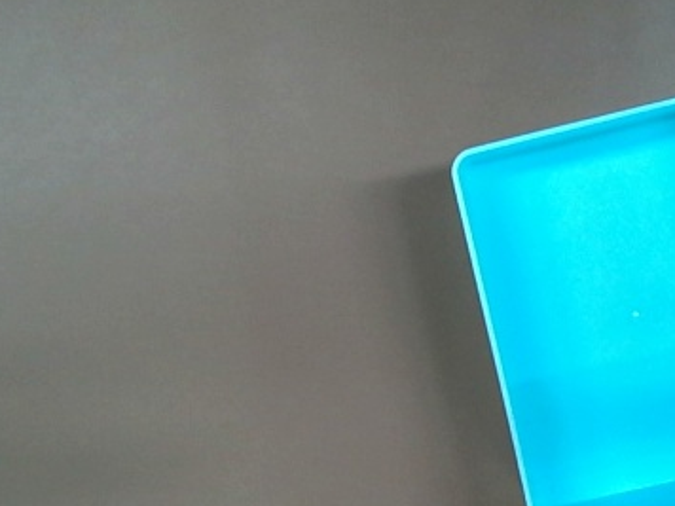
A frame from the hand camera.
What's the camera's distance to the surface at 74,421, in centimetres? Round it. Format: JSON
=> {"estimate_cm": 64}
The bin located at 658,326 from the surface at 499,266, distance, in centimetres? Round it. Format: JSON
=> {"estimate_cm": 14}
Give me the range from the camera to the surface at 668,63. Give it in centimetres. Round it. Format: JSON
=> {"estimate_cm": 54}
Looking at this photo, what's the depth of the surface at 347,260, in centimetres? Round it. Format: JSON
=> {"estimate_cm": 59}
